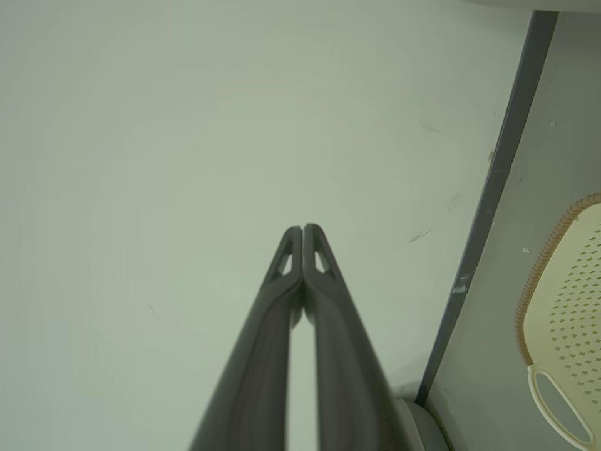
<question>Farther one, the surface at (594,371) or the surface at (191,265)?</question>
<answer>the surface at (191,265)</answer>
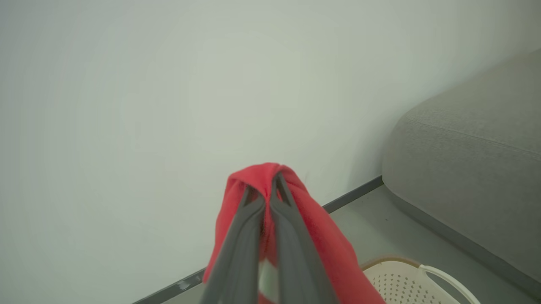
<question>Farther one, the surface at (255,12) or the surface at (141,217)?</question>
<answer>the surface at (141,217)</answer>
